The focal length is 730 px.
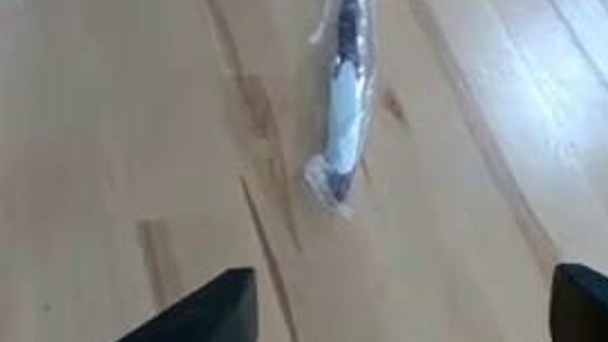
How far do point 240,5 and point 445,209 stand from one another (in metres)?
0.133

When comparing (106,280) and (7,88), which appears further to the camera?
(7,88)

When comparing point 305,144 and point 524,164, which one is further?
point 524,164

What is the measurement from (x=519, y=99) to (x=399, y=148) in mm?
85

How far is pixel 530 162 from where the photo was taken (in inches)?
13.60

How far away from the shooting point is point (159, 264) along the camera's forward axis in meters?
0.260

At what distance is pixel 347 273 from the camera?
28.1 centimetres

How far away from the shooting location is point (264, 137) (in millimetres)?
305

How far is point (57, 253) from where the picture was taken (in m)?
0.251

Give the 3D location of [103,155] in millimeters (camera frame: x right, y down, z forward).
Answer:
(-74, -6, 277)

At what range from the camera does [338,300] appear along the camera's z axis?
0.897ft

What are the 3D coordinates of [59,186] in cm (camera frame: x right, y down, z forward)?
(-8.6, 0.6, 26.5)

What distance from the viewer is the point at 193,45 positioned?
1.050ft

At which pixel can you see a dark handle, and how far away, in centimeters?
(345, 65), 33.1 centimeters

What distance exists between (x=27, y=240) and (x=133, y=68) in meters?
0.087

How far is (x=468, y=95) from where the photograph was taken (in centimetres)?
35.8

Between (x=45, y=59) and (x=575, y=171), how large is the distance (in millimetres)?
246

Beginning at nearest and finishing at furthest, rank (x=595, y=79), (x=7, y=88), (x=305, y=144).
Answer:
(x=7, y=88)
(x=305, y=144)
(x=595, y=79)
